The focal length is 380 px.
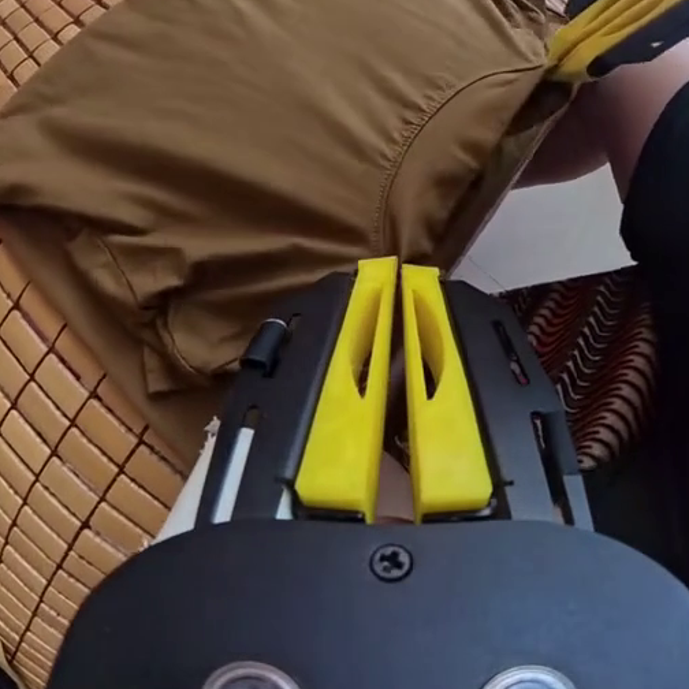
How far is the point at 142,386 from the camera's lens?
21.2 cm

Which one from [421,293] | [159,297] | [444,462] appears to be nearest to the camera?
[444,462]

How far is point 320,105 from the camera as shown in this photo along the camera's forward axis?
0.713 ft

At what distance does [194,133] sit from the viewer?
210 millimetres

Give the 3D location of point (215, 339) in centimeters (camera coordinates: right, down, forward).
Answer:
(-7.2, -0.1, 21.3)

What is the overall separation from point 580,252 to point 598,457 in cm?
79.2

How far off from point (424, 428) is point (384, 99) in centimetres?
22.9

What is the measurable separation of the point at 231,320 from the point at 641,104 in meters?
0.41

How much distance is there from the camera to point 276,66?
21.3 centimetres

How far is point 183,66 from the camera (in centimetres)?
20.8

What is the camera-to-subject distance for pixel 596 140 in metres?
0.35

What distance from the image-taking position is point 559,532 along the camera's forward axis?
5.2 centimetres

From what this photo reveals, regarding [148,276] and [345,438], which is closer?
[345,438]

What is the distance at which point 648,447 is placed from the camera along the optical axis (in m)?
0.24

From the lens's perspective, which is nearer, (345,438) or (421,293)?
(345,438)

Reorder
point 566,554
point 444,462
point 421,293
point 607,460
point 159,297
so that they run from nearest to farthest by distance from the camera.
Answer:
point 566,554, point 444,462, point 421,293, point 159,297, point 607,460

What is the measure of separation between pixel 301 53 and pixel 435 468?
264mm

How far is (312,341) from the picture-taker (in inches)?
3.64

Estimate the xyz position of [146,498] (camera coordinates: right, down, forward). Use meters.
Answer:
(-0.119, 0.095, 0.214)

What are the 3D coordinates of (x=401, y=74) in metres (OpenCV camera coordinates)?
(0.034, -0.184, 0.220)

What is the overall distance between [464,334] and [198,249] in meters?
0.17

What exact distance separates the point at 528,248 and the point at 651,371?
66.1 centimetres
